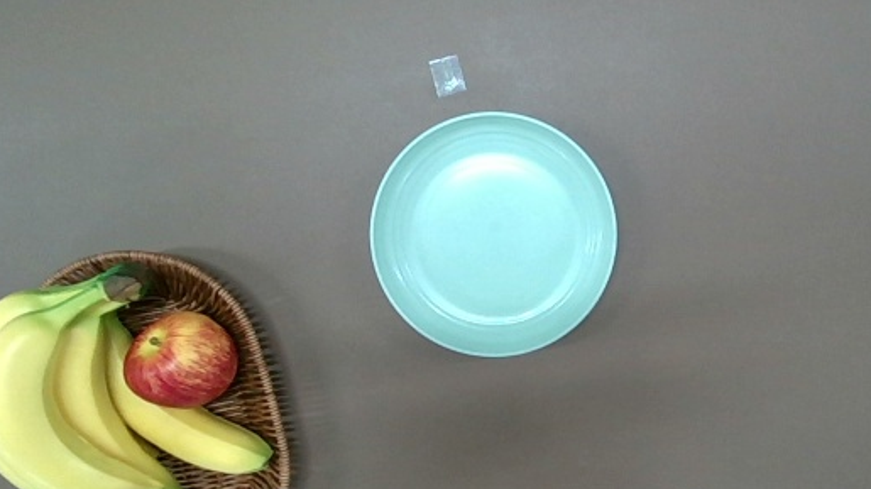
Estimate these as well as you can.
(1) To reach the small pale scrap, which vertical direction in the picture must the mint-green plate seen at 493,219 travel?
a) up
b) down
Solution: a) up
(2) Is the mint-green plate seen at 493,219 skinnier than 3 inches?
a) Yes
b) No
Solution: b) No
